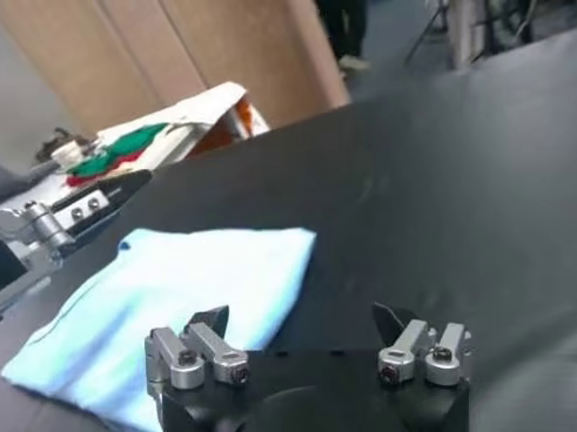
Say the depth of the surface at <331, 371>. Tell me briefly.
The distance from the camera to the surface at <331, 371> is 14.8 centimeters.
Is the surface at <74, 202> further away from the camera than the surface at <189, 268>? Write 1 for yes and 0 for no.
0
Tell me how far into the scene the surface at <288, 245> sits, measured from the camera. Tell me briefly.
The surface at <288, 245> is at a depth of 35.9 centimeters.
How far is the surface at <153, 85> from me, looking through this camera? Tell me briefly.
The surface at <153, 85> has a depth from the camera of 216.6 centimeters.
